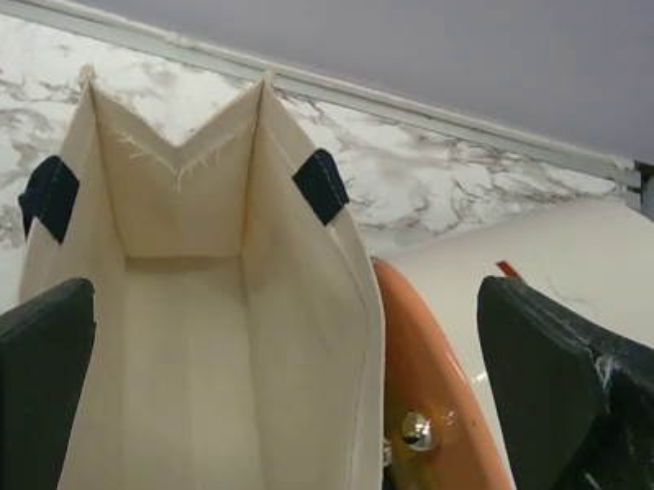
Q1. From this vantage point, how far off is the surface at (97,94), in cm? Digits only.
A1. 36.4

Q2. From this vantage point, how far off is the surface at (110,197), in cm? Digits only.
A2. 47.6

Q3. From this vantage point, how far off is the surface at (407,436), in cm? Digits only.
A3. 34.6

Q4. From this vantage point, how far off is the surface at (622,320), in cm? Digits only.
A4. 34.8

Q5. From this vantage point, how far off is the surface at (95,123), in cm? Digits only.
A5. 38.7

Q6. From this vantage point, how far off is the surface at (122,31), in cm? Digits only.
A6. 68.6

